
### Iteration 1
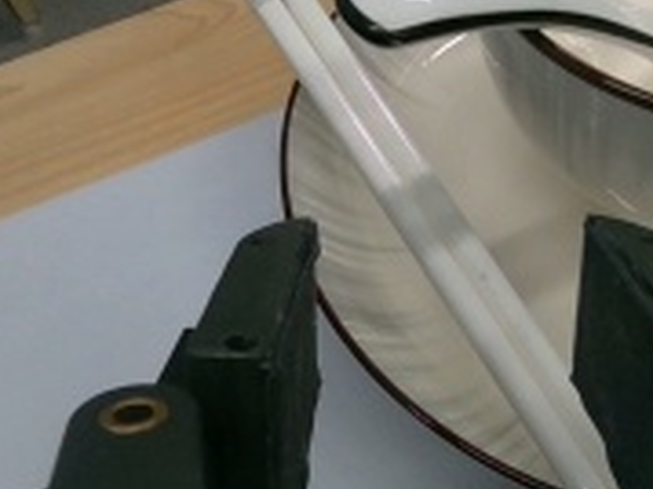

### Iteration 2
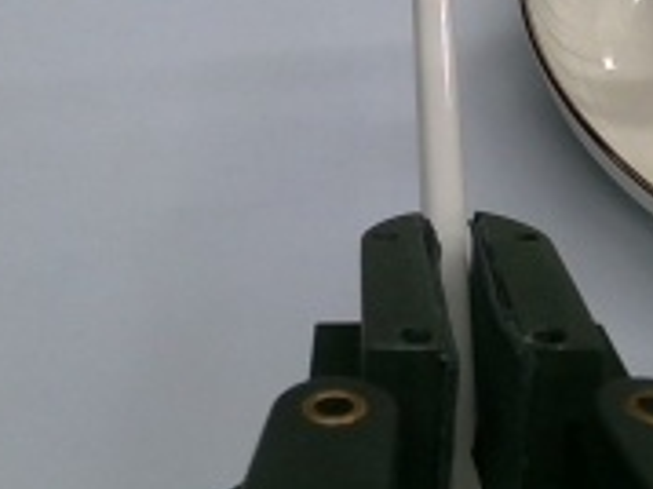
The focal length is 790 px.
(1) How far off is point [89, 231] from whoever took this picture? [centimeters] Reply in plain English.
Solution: Relative to the camera, point [89, 231] sits at a depth of 19.9 cm.
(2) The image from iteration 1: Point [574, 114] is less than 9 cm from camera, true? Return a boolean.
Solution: false
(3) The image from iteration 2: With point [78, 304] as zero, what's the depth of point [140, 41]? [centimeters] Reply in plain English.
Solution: Along the optical axis, point [140, 41] is offset behind point [78, 304] by 4.5 cm.
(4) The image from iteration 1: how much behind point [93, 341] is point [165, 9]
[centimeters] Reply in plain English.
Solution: The distance from the camera to point [165, 9] exceeds that to point [93, 341] by 10.5 cm.
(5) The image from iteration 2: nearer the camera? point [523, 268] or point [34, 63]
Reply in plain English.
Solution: Of the two, point [523, 268] and point [34, 63], the one nearest the camera is point [523, 268].
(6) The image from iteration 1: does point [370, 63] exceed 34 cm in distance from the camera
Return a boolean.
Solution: false
